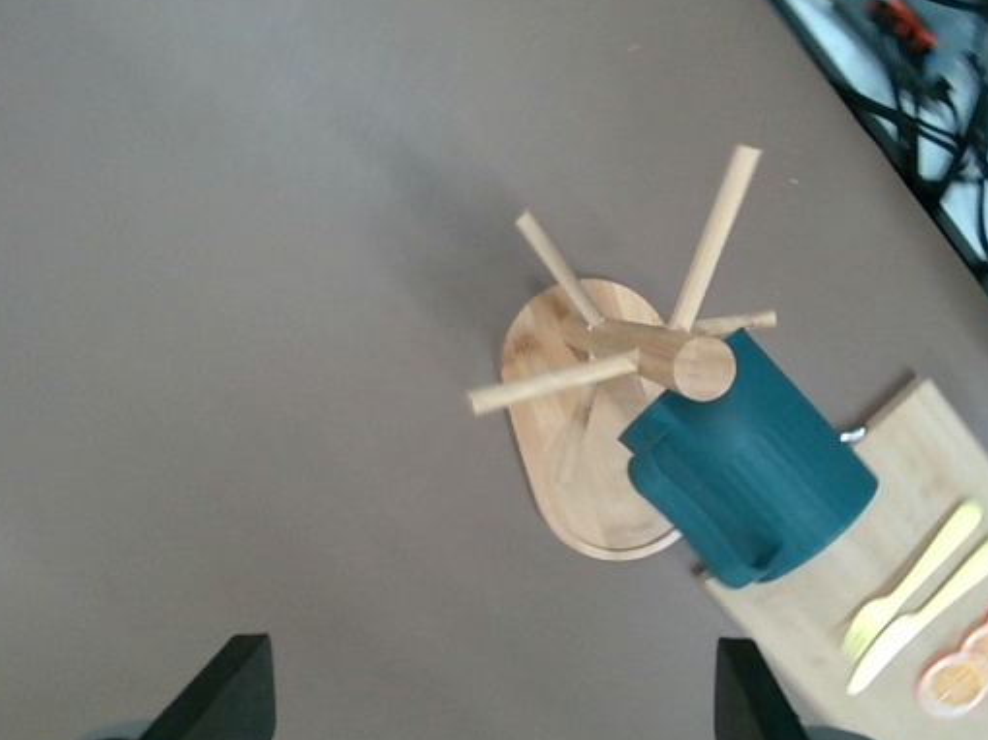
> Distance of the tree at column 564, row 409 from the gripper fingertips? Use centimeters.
approx 39.9 cm
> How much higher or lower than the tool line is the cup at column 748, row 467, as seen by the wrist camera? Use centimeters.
The cup at column 748, row 467 is 1.8 cm up.
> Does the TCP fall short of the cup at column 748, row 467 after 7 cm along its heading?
yes
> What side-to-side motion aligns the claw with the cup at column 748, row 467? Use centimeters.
9.9 cm to the right or so.
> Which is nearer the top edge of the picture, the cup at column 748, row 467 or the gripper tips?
The cup at column 748, row 467 is nearer the top of the picture than the gripper tips.
